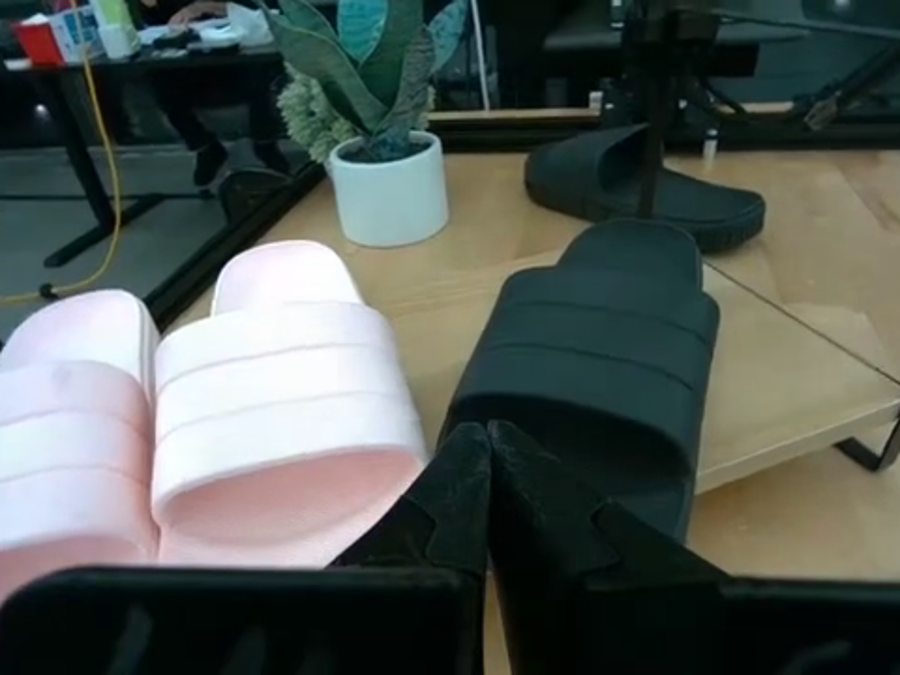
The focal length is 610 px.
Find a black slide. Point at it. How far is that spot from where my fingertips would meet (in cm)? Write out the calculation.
Where the fingertips would meet: pixel (487, 450), depth ≈ 11.0 cm
Black slide: pixel (589, 362), depth ≈ 21.4 cm
Ahead = object depth − fingertip depth = 21.4 − 11.0 = 10.4 cm
Right of the fingertips ≈ 4.6 cm
Down from the fingertips ≈ -1.2 cm
Straight-line distance = √(ahead² + right² + down²) = √(10.4² + 4.6² + (-1.2)²) = 11.4 cm
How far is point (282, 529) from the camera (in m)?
0.218
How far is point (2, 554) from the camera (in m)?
0.187
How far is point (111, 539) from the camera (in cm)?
19.5
